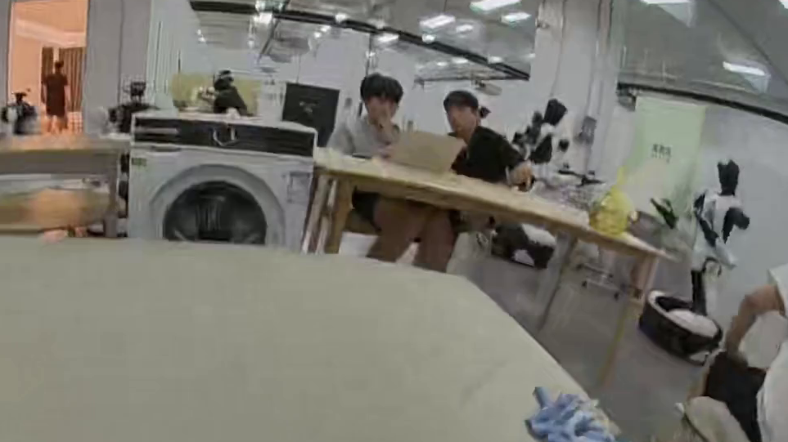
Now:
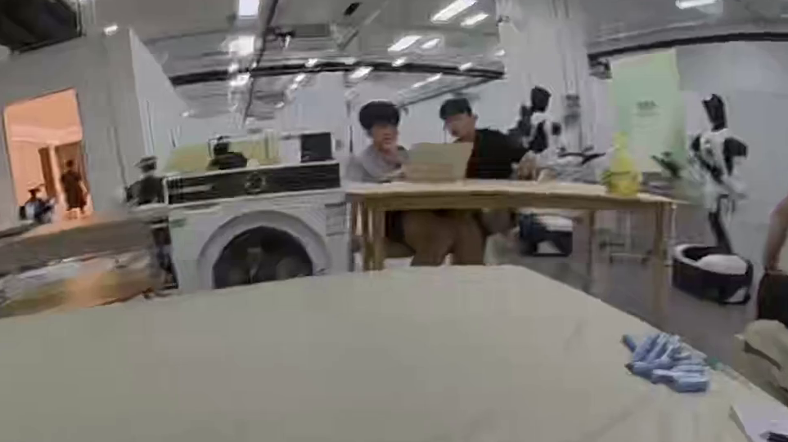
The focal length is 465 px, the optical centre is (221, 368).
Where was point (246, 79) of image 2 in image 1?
[269, 19]
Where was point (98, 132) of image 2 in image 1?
[104, 43]
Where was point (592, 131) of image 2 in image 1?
[599, 157]
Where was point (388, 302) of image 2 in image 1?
[320, 297]
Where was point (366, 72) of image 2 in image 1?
[393, 39]
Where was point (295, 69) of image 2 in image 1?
[322, 20]
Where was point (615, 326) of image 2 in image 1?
[534, 373]
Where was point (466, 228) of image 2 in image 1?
[437, 222]
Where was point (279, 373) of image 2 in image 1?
[167, 352]
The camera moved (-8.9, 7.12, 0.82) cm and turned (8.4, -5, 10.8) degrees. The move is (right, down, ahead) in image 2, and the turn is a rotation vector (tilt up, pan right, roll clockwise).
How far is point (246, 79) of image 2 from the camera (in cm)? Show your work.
Match in image 1: (269, 19)
Lens distortion: too large to triangulate
Depth ≈ 672.7 cm
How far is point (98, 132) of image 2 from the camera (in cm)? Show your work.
Match in image 1: (104, 43)
Lens distortion: too large to triangulate
Depth ≈ 561.1 cm
